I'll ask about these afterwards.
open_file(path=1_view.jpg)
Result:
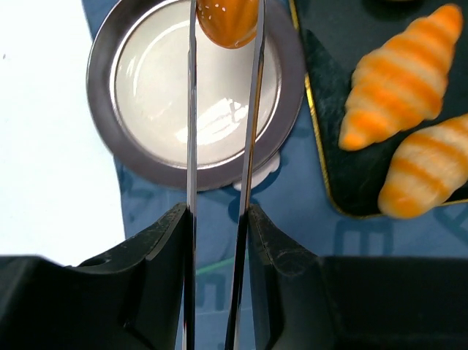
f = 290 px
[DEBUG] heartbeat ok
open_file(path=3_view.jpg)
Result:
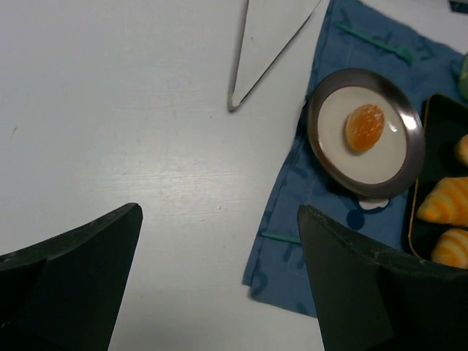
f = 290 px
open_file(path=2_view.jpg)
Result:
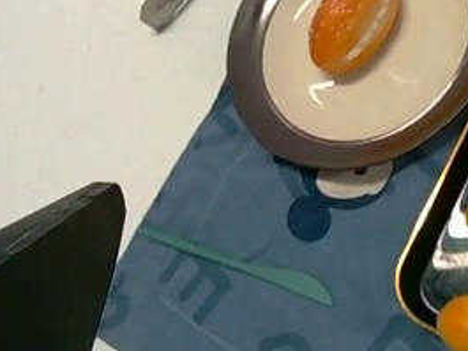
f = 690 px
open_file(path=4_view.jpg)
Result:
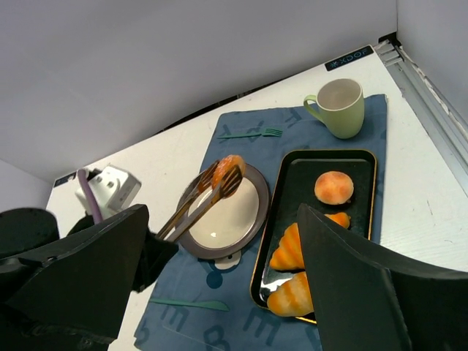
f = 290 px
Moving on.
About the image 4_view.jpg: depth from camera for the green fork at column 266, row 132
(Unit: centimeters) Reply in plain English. Estimated at 68.6 cm.
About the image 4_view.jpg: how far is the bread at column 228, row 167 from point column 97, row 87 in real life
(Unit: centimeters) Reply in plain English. Just about 52.1 cm.
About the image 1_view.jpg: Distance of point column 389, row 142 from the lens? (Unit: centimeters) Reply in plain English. Estimated at 28.7 cm.
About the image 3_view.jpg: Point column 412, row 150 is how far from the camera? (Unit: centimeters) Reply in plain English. The camera is 48.6 cm from point column 412, row 150.
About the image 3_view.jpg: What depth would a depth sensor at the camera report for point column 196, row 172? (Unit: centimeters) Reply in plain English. Estimated at 41.3 cm.
